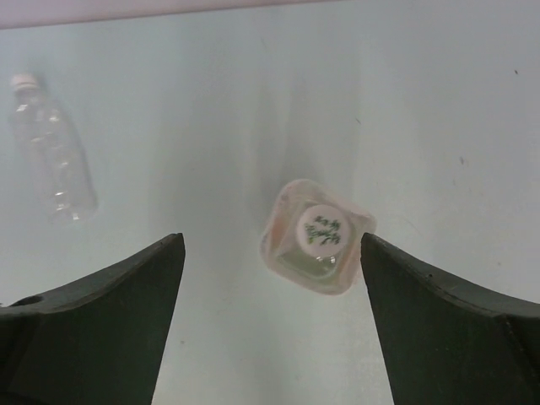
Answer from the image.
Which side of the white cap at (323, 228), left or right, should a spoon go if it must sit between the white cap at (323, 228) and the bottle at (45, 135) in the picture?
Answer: left
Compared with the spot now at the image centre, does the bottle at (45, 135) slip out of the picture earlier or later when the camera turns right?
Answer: earlier
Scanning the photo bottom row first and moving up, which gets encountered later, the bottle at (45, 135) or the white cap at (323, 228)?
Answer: the bottle
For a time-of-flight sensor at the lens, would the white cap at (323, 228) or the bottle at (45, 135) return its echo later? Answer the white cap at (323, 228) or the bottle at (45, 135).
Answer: the bottle
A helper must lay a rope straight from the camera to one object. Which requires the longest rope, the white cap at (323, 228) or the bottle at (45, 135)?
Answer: the bottle
